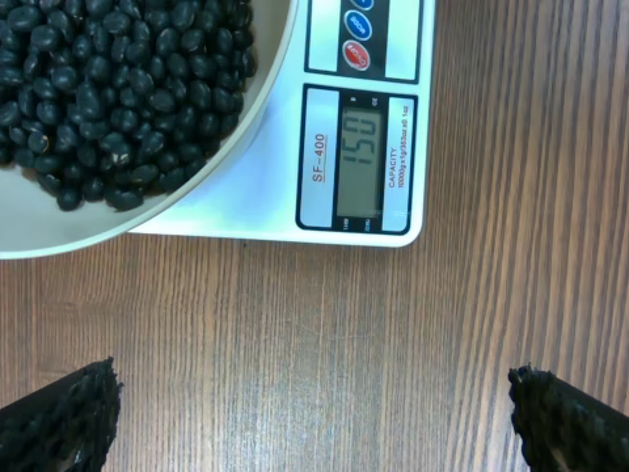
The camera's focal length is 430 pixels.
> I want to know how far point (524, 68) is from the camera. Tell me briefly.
The depth of point (524, 68) is 218 mm.
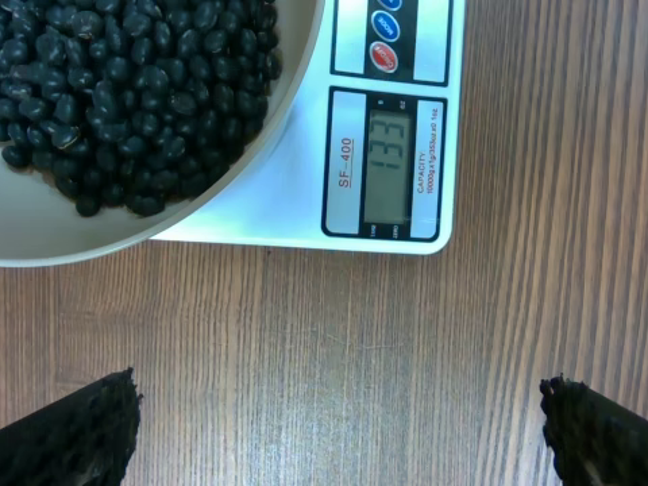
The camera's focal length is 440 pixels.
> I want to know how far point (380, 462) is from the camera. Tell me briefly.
The depth of point (380, 462) is 222 mm.
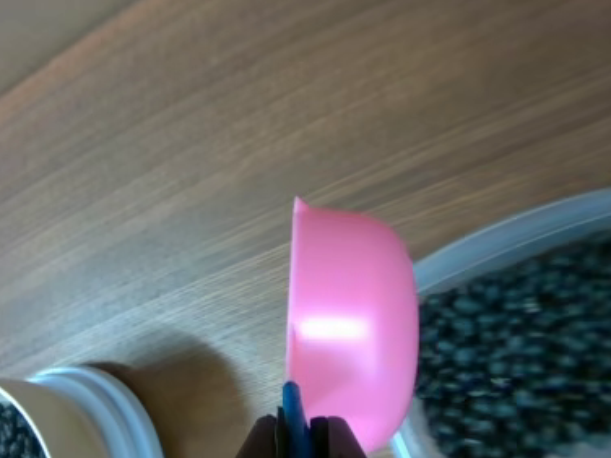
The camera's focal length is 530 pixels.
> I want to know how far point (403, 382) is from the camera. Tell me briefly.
The depth of point (403, 382) is 129 mm.
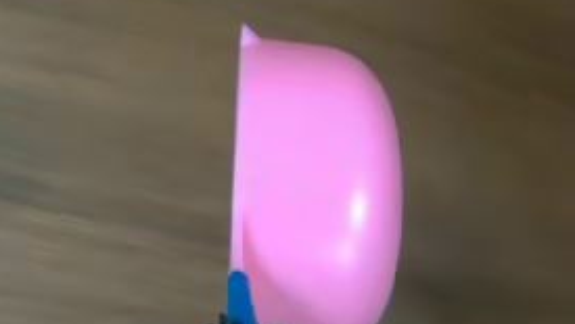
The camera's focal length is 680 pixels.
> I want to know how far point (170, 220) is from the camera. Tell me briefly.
The depth of point (170, 220) is 315 mm.
